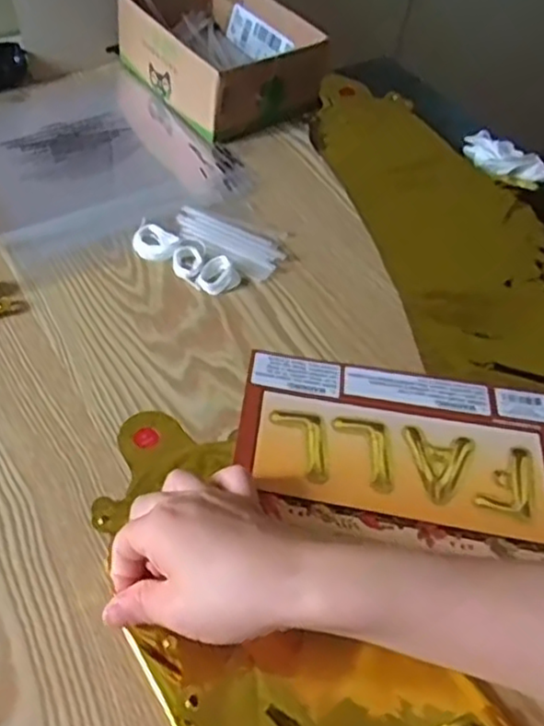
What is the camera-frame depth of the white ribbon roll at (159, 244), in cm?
53.0
